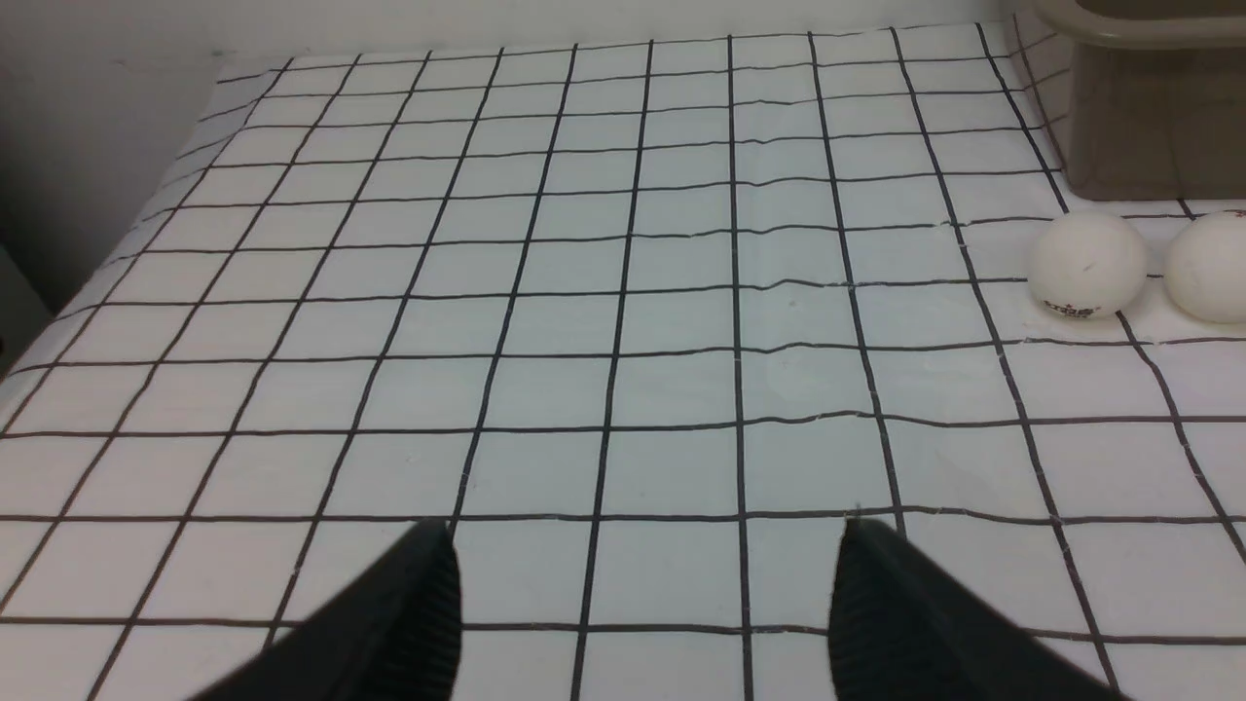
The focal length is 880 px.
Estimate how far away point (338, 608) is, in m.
0.09
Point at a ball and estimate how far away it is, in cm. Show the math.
Pixel: (1204, 269)
Opposite edges: (1205, 215), (1205, 320)
Size in the image = 320 − 215 = 105 px
Actual size ≈ 3.8 cm
Distance from the camera = focal length × actual size / size in the image = 880 × 3.8 / 105 = 31.8 cm
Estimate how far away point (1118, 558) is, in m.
0.26
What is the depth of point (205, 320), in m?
0.38
